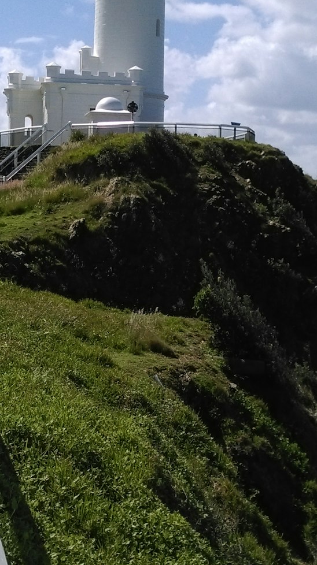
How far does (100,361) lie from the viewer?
14.9 meters

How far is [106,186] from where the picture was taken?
2652 centimetres

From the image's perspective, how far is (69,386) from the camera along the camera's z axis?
1198cm

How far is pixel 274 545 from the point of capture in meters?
13.2

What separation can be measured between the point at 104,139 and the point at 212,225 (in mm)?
4640

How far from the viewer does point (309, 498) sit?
16034mm

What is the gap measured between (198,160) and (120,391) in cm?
1728

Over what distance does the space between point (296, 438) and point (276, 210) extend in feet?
41.4

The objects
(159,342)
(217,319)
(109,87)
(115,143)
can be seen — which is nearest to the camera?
(159,342)

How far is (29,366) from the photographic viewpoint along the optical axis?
39.6 feet

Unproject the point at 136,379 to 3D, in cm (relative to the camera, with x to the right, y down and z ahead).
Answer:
(-36, 153, 1484)

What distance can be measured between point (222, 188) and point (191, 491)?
18.9 metres

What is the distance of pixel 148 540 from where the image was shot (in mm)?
7514

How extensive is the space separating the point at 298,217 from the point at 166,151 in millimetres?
4986

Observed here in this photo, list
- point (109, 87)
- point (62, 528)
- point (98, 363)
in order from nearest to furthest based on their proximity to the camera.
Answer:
point (62, 528) → point (98, 363) → point (109, 87)

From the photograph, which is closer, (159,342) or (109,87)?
(159,342)

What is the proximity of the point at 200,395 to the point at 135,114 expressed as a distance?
24.1 meters

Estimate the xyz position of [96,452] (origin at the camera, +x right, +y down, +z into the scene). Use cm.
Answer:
(-59, 162, 892)

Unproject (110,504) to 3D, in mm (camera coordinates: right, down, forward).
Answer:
(-406, 1851, 7830)

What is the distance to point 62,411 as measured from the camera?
9911mm

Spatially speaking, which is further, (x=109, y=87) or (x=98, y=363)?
(x=109, y=87)

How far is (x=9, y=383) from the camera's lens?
10.6m
